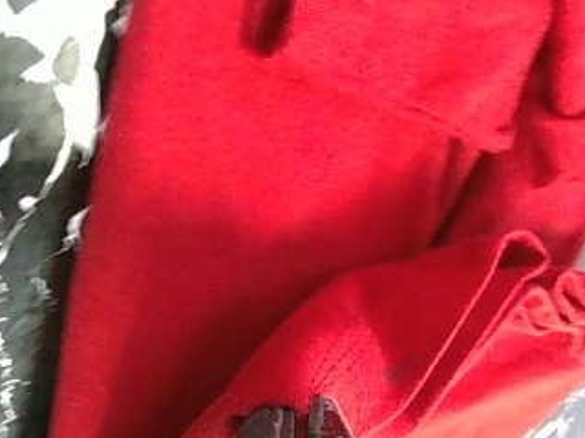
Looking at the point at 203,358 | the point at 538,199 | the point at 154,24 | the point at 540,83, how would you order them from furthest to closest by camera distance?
1. the point at 538,199
2. the point at 540,83
3. the point at 203,358
4. the point at 154,24

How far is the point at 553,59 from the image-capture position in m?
0.218

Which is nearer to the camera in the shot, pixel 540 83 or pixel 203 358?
pixel 203 358

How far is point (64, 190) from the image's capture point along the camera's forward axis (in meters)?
0.150

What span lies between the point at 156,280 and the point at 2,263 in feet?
0.114

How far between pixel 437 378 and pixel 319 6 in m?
0.093

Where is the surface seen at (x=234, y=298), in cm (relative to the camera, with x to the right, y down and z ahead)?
(-1.5, 2.1, 18.4)

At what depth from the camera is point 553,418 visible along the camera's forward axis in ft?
1.461

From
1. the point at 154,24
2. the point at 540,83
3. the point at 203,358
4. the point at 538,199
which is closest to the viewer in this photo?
the point at 154,24

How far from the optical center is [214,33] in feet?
0.501

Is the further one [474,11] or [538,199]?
[538,199]

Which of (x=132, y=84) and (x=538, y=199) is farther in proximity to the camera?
(x=538, y=199)

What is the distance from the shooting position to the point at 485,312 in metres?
0.184

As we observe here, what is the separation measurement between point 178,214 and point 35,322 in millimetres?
40

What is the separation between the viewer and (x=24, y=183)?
0.143m

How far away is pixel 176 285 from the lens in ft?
0.565

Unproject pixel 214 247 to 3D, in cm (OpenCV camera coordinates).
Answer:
(-1.9, 0.7, 17.5)

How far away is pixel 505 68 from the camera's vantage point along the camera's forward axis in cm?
20.4

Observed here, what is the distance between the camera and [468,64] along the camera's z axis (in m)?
0.197

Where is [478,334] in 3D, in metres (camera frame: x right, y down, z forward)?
(0.048, 0.030, 0.181)

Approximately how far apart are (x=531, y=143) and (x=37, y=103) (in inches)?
6.24

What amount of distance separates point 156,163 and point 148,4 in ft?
0.106

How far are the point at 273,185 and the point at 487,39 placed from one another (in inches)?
2.87
